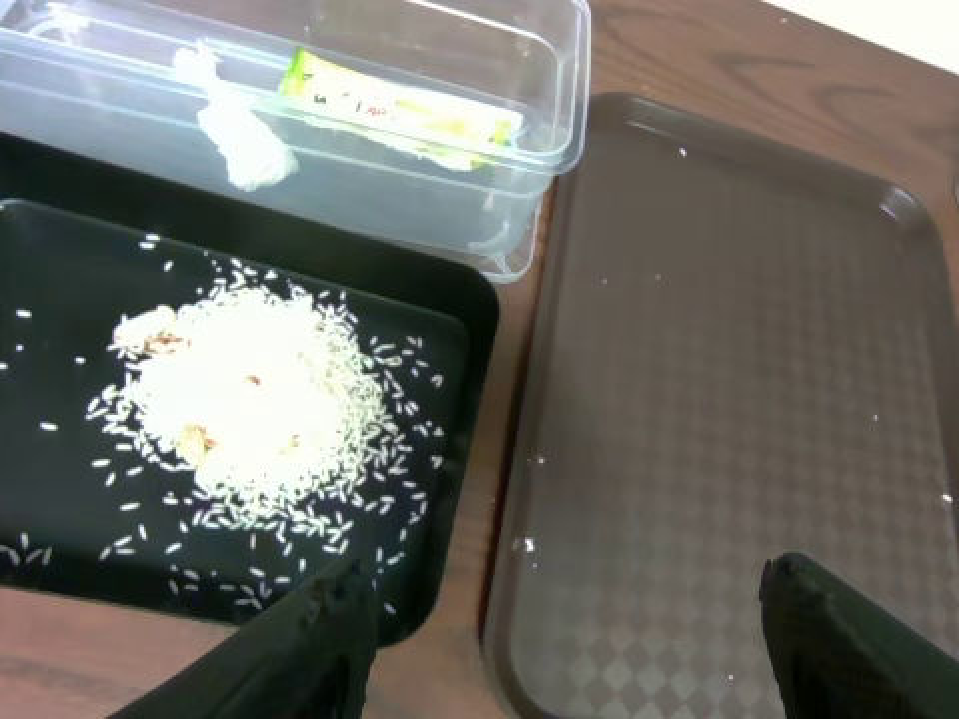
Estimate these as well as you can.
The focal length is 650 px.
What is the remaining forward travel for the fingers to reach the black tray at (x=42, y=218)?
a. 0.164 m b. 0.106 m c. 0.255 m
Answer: c
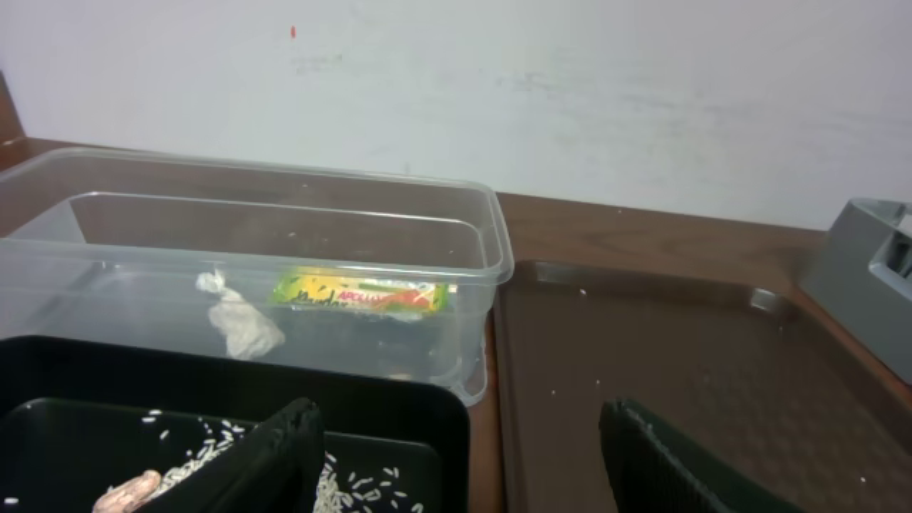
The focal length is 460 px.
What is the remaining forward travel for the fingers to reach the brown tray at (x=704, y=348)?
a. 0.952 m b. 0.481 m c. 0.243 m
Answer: c
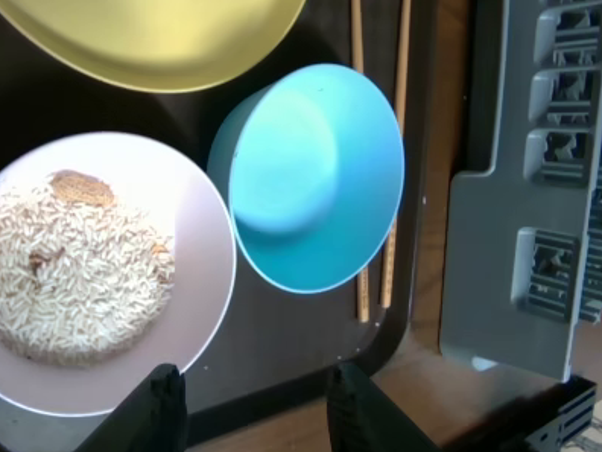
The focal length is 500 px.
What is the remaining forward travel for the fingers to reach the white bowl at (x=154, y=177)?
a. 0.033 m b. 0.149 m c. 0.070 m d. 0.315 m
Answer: b
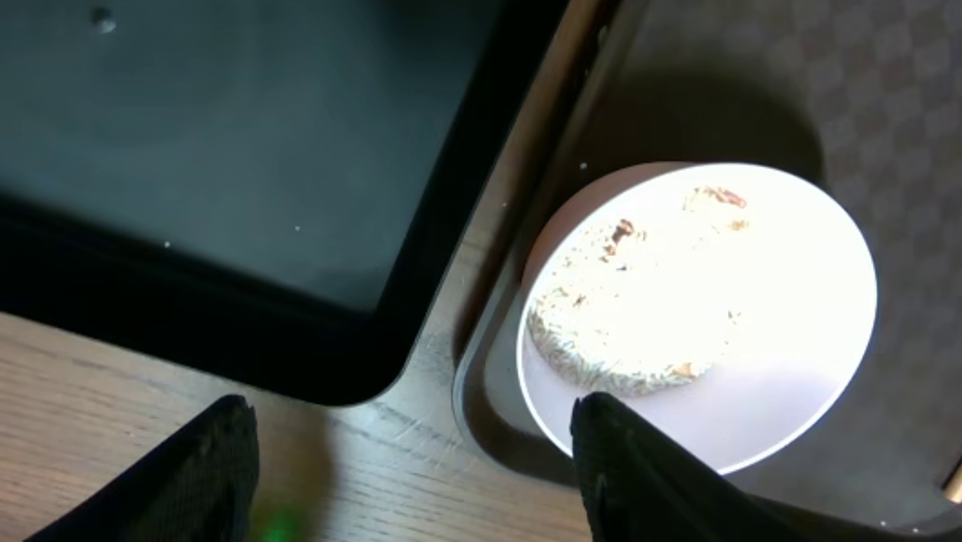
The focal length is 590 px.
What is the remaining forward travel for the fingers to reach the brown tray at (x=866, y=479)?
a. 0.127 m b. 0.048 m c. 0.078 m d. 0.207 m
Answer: a
